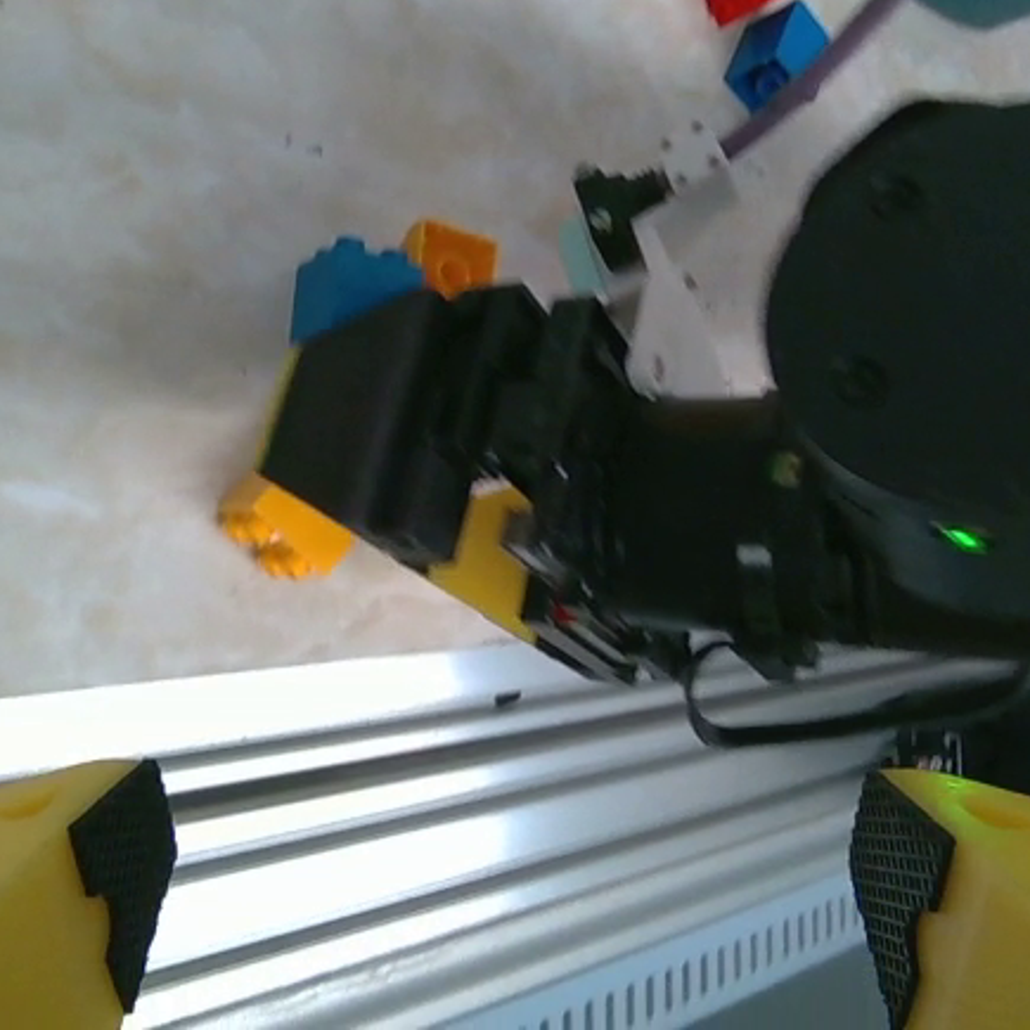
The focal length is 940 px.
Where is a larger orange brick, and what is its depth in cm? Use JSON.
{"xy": [453, 256], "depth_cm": 32.3}
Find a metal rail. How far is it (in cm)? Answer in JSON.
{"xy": [474, 794], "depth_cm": 34.7}
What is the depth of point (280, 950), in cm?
29.9
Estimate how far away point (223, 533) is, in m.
0.295
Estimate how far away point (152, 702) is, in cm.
28.2
